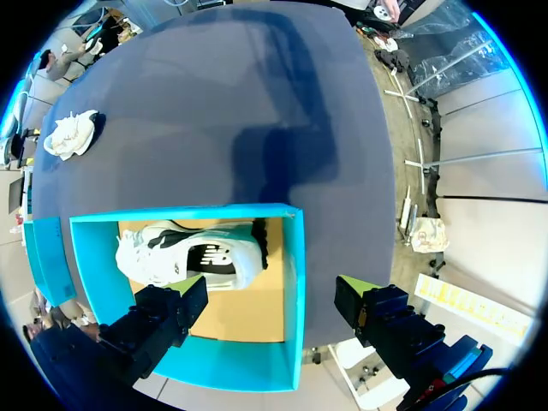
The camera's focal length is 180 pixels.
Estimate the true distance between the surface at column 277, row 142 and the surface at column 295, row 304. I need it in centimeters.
25.1
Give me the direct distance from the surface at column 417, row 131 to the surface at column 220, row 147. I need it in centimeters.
165.7
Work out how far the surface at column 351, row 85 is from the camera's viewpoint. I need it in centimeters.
29.6
